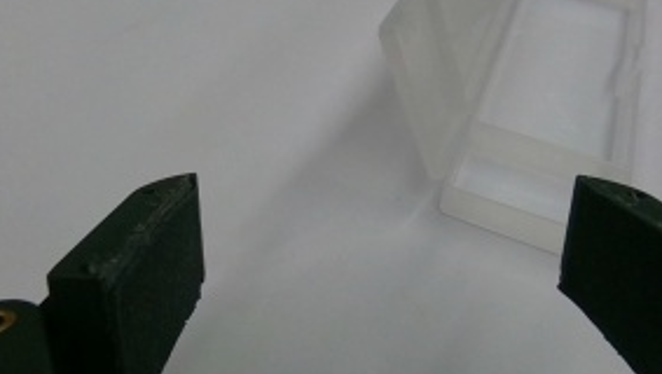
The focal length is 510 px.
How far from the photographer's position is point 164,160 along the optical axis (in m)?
0.25

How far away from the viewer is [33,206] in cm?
22.9

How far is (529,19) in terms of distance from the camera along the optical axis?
31.9cm

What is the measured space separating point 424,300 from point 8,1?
32.9 centimetres

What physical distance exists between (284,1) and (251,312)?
0.22m

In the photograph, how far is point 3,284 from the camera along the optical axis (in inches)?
8.11

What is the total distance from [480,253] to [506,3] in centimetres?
16.8

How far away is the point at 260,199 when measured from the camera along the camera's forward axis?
0.23m

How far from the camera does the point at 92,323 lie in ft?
0.22

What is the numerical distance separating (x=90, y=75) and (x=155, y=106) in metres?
0.05

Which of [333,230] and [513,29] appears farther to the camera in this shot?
[513,29]

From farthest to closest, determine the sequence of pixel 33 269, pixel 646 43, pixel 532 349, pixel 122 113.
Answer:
pixel 646 43 → pixel 122 113 → pixel 33 269 → pixel 532 349

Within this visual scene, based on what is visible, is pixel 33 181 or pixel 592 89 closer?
pixel 33 181

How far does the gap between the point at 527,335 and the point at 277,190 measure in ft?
0.40

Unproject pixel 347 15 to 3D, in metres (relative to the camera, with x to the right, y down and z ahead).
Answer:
(0.011, -0.110, 0.321)

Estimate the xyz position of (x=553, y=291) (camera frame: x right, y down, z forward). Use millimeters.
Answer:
(89, 41, 202)

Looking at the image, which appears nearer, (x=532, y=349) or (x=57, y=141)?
(x=532, y=349)

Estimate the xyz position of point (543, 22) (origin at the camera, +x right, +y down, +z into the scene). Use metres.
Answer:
(0.136, -0.105, 0.318)

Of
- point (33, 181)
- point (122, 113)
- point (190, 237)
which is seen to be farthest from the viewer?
point (122, 113)

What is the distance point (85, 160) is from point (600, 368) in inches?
9.39

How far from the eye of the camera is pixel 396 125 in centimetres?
26.0

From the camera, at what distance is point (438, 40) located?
20.7cm

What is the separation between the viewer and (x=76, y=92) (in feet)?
0.91
